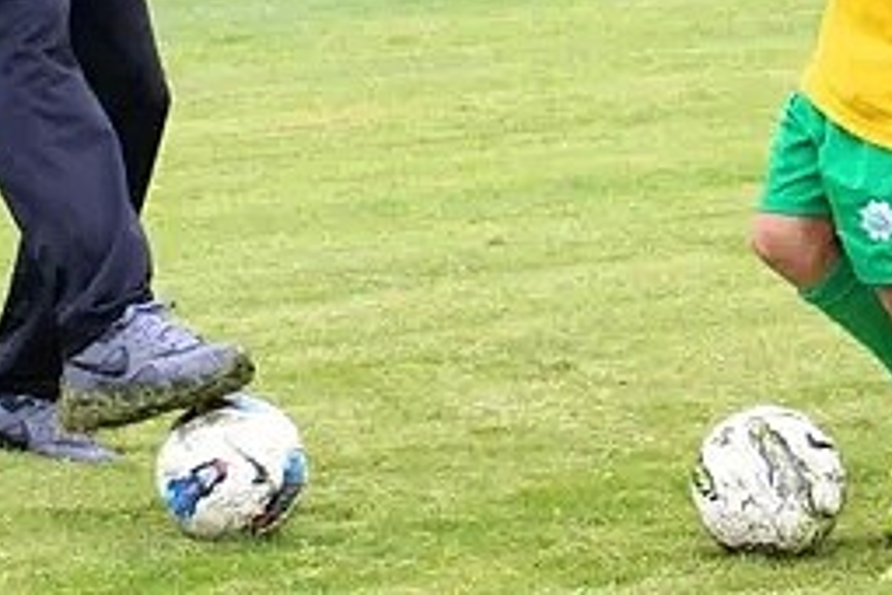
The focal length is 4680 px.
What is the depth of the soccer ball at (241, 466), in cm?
677.3
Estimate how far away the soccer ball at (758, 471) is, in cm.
663.3
